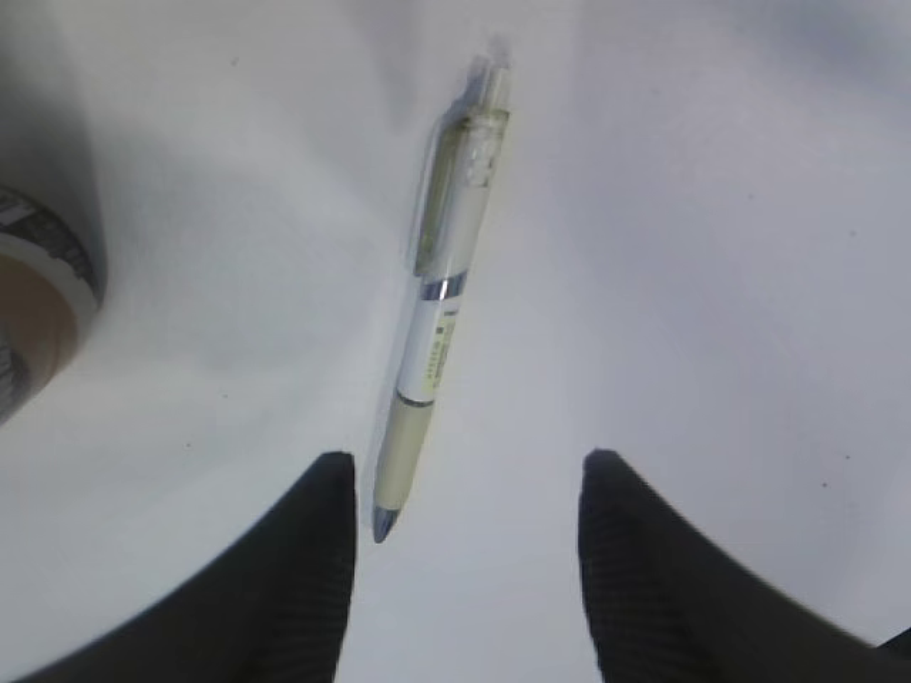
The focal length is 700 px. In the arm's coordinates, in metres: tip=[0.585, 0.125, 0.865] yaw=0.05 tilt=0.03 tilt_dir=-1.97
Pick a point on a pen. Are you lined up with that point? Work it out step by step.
Pen: at (470, 143)
Where the gripper would land: (470, 312)
Error right in the picture ≈ -0.001 m
Error up in the picture ≈ 0.049 m
Picture right, in the arm's axes = (cos(yaw), sin(yaw)) = (cos(0.05), sin(0.05)) = (0.999, 0.050)
Picture up, in the arm's axes = (-sin(yaw), cos(yaw)) = (-0.050, 0.999)
Move = error right × picture right + error up × picture up = -0.001 × (0.999, 0.050) + 0.049 × (-0.050, 0.999) = (-0.003, 0.049) m
New position = tip + move = (0.585, 0.125) + (-0.003, 0.049) = (0.582, 0.174) m
Distance to move = √((-0.003)² + 0.049²) = 0.049 m
Lined up (within 0.02 m)? 0.049 ≥ 0.02, so no
